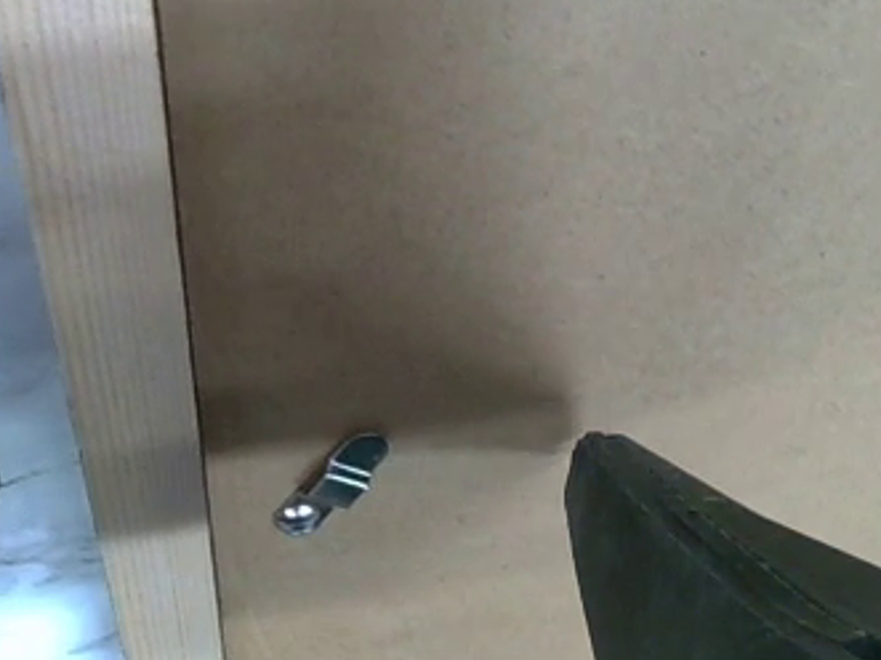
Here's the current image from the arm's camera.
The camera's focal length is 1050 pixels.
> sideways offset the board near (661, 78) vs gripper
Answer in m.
0.046m right
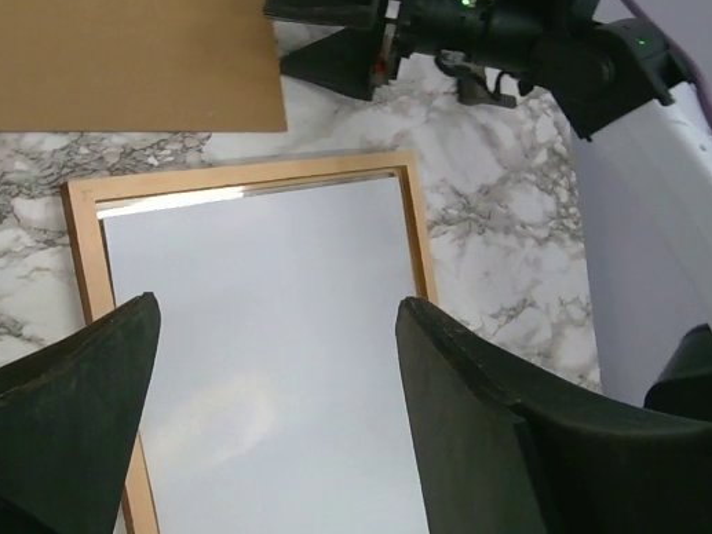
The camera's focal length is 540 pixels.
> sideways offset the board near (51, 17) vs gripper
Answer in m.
0.162m left
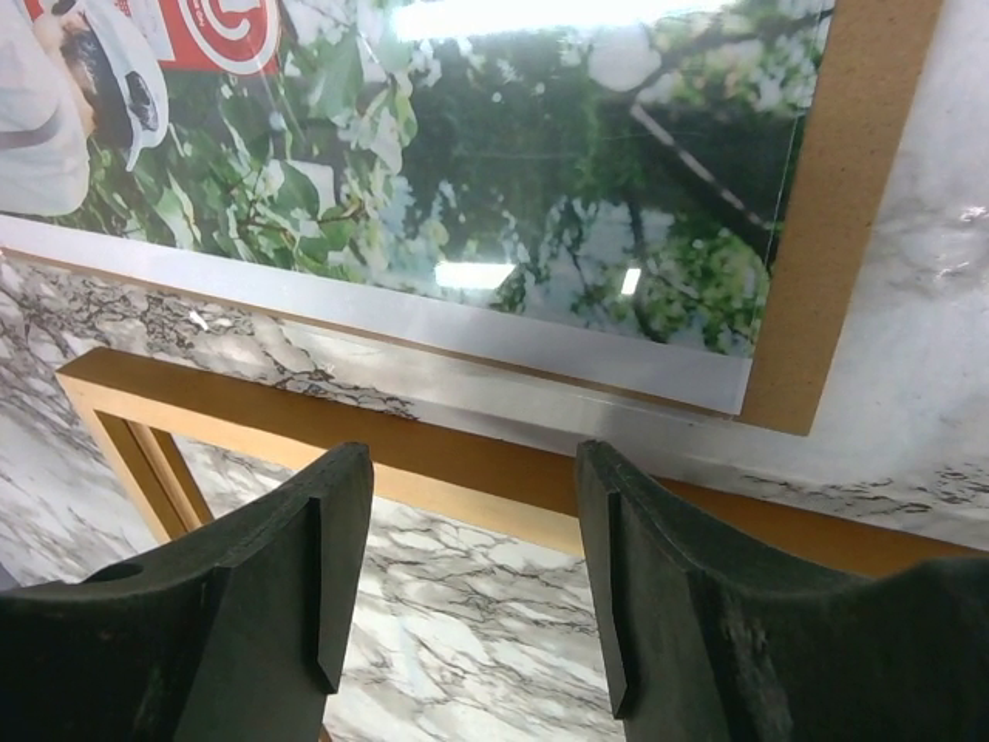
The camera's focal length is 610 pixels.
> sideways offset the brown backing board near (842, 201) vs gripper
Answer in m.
0.064m right
